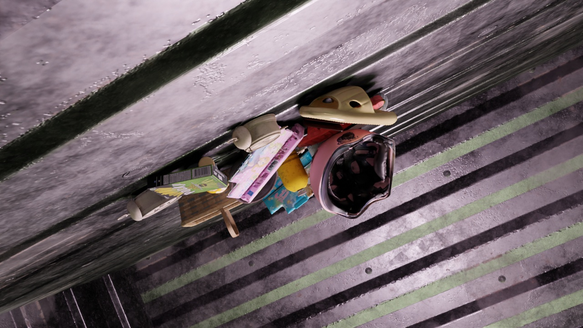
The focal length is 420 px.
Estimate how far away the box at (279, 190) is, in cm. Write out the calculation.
Edge pixels: (311, 155), (265, 205)
Real size ≈ 22.1 cm
Size in pixels = √((311 - 265)² + (205 - 155)²) = 68 px
Distance from the camera = focal length × real size / size in pixels = 420 × 22.1 / 68 = 136.5 cm
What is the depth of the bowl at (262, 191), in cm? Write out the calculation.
Edge pixels: (229, 174), (277, 174)
Real size ≈ 13.2 cm
Size in pixels = 277 - 229 = 48 px
Distance from the camera = focal length × real size / size in pixels = 420 × 13.2 / 48 = 115.5 cm
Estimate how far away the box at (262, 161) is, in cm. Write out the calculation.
Edge pixels: (296, 123), (235, 199)
Real size ≈ 23.5 cm
Size in pixels = √((296 - 235)² + (199 - 123)²) = 97 px
Distance from the camera = focal length × real size / size in pixels = 420 × 23.5 / 97 = 101.8 cm
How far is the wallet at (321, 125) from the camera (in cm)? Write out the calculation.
Edge pixels: (303, 121), (344, 128)
Real size ≈ 9.4 cm
Size in pixels = √((344 - 303)² + (128 - 121)²) = 42 px
Distance from the camera = focal length × real size / size in pixels = 420 × 9.4 / 42 = 94.0 cm
